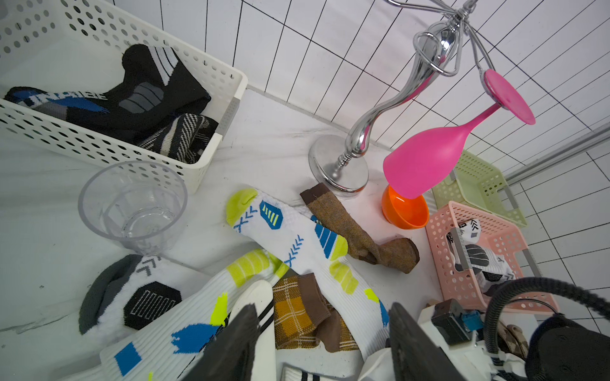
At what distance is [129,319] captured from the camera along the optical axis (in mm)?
219

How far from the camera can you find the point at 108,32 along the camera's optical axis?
34.0 cm

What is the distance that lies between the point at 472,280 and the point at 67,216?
61.0 cm

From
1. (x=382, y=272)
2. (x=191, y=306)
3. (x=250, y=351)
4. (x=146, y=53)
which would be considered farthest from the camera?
(x=382, y=272)

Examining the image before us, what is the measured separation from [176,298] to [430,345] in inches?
11.01

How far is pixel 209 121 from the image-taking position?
0.347 meters

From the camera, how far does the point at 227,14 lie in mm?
410

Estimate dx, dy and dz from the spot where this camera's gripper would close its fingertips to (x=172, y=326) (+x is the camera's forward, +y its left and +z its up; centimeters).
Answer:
(11.0, 13.7, -7.1)

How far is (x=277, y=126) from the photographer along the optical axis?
18.41 inches

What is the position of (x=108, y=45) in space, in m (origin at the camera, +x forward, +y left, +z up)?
(0.353, 0.340, 0.225)

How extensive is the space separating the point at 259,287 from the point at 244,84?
0.301 m

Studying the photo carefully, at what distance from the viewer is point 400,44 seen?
1.461ft

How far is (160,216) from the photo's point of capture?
0.916ft

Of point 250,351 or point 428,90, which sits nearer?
point 250,351

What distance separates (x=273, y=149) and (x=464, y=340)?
0.390 m

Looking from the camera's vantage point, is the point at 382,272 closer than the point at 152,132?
No

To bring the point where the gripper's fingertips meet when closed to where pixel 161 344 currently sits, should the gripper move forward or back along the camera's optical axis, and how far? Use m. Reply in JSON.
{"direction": "forward", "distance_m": 0.099}

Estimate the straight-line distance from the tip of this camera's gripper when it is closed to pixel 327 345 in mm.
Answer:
213

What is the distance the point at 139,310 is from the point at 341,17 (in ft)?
1.722

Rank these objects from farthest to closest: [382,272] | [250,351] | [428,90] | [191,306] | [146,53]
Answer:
[428,90], [382,272], [146,53], [191,306], [250,351]

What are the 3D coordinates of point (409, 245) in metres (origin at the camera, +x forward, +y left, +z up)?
(0.447, -0.196, -0.106)

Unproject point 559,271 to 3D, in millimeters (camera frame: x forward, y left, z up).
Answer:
(606, -692, -215)

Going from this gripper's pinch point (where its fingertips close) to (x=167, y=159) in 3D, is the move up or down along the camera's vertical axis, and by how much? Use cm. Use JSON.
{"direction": "up", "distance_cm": 8.5}

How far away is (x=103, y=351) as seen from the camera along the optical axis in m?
0.194

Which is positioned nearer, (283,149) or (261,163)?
(261,163)

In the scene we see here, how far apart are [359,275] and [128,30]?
0.527 meters

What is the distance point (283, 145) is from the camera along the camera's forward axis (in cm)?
44.9
